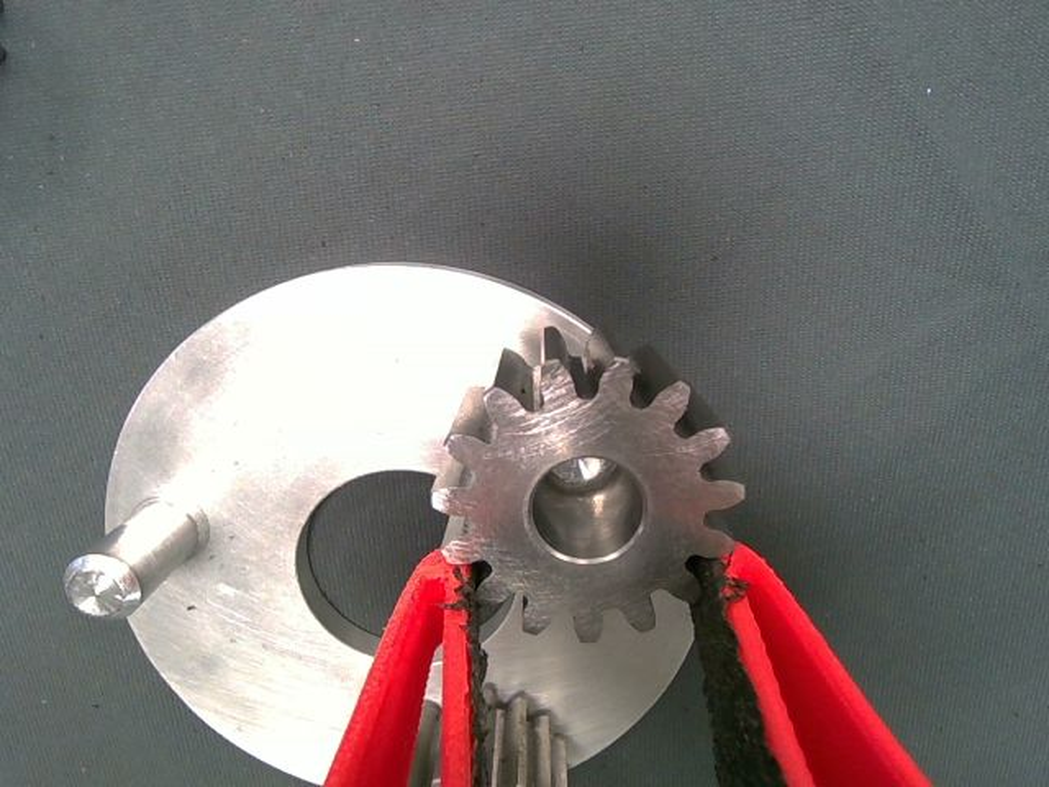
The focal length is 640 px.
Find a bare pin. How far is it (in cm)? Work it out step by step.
Pixel: (131, 556)
Edge pixels: (79, 609), (188, 506)
Span in pixels = √((188 − 79)² + (609 − 506)²) = 150 px
Physical span ≈ 2.8 cm
Distance = focal length × physical span ÷ span in pixels = 640 × 2.8 ÷ 150 = 11.9 cm
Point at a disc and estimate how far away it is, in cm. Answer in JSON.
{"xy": [246, 427], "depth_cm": 13.3}
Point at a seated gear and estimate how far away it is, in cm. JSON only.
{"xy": [517, 750], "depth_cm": 13.8}
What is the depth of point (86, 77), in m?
0.121
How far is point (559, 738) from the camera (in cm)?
15.6
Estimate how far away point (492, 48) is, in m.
0.120
